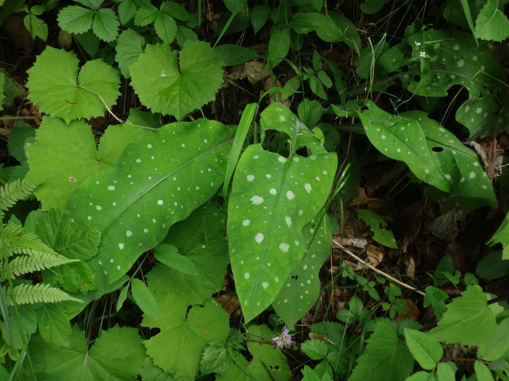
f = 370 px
(1) Need depth of the spotted green leaf at pixel (272, 219) from the camera. I need it in inches. Roughly is fine. Leave out the unit.
Solution: 15
